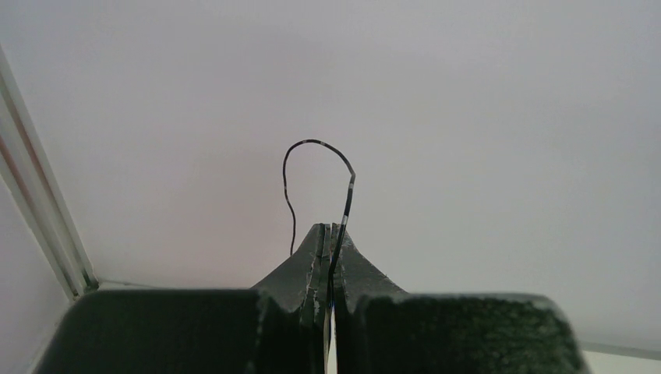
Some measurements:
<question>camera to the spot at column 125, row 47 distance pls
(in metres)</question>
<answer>0.320 m</answer>
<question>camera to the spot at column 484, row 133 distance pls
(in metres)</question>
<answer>0.368 m</answer>
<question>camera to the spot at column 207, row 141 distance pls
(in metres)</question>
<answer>0.377 m</answer>
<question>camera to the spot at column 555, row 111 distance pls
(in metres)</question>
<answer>0.352 m</answer>
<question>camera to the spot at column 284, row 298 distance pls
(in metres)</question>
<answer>0.069 m</answer>
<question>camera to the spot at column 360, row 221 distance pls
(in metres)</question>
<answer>0.446 m</answer>
